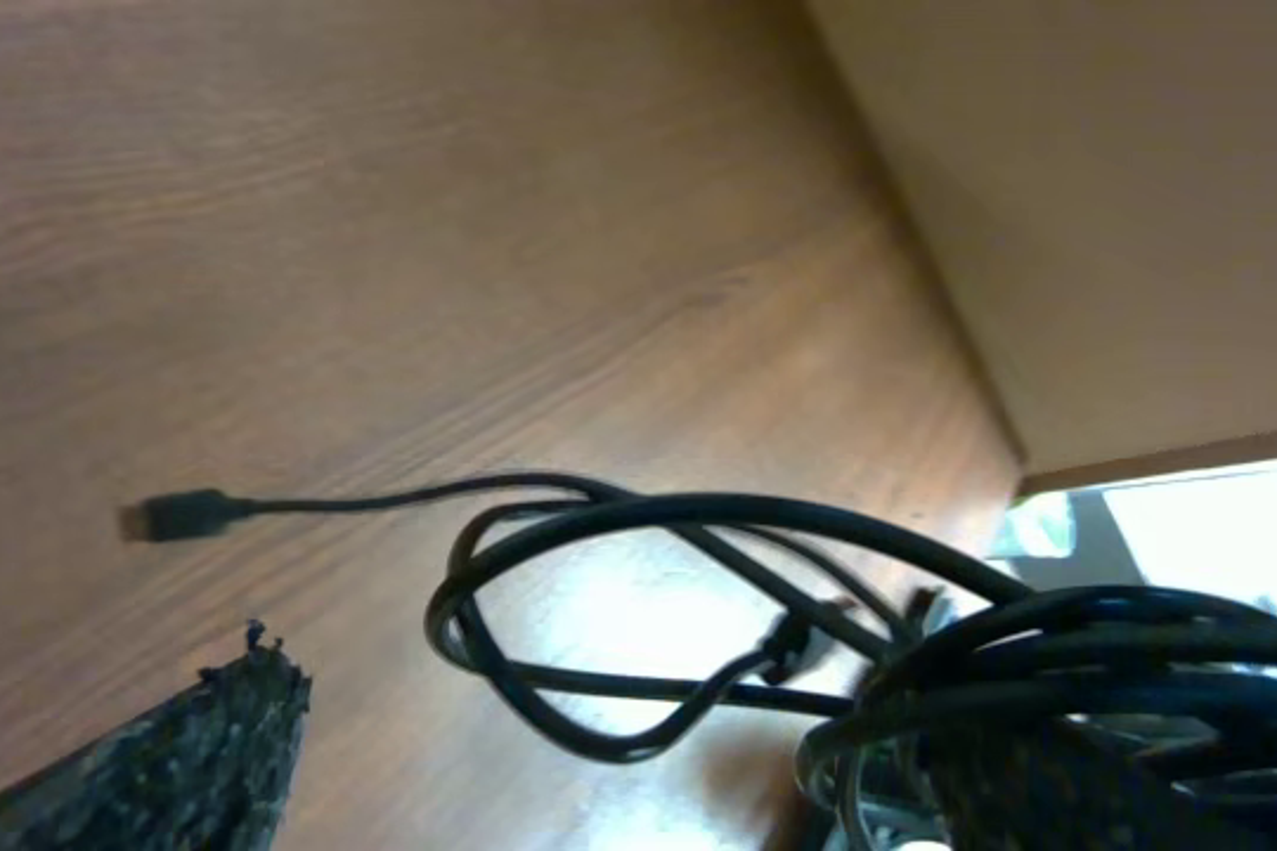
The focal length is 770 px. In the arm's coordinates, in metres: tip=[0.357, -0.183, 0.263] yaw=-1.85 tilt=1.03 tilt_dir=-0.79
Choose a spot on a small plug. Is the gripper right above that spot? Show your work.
Small plug: at (188, 516)
Going straight down, the gripper lands at: (168, 723)
Error right in the image ≈ -0.010 m, ignoring height (the point only appears right of the landing spot because of the viewpoint)
Error up in the image ≈ 0.080 m
Image right, in the arm's axes = (cos(yaw), sin(yaw)) = (cos(-1.85), sin(-1.85)) = (-0.276, -0.961)
Image up, in the arm's axes = (-sin(yaw), cos(yaw)) = (0.961, -0.276)
Move = error right × image right + error up × image up = -0.010 × (-0.276, -0.961) + 0.080 × (0.961, -0.276) = (0.080, -0.012) m
Goal = tip + move = (0.357, -0.183) + (0.080, -0.012) = (0.437, -0.195) m
Distance to move = √(0.080² + (-0.012)²) = 0.081 m
Lined up (within 0.02 m)? 0.081 ≥ 0.02, so no
